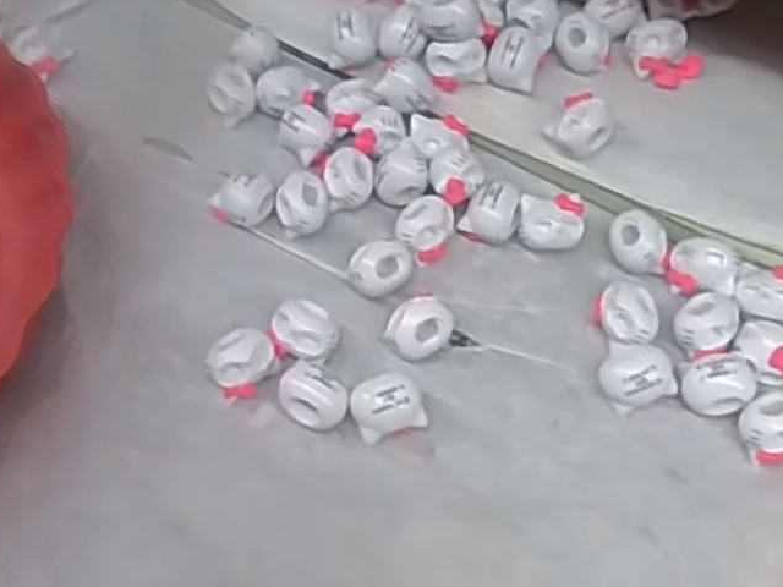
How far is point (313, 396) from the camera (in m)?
0.348
